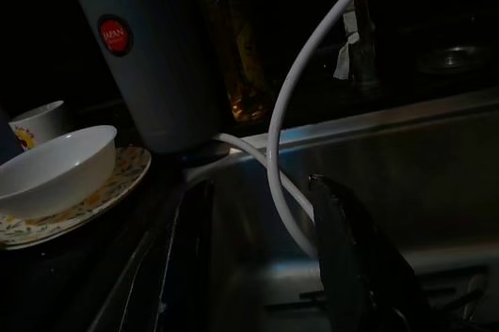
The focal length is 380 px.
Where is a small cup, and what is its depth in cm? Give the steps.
Location: (43, 123)
Edges: (16, 135), (66, 114)
Size in pixels = sqrt((66 - 16)^2 + (135 - 114)^2) = 54 px
True size: about 7.8 cm
Distance = focal length * true size / size in pixels = 380 * 7.8 / 54 = 54.9 cm
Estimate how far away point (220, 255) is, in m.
0.491
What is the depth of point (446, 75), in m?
0.455
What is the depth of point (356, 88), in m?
0.494
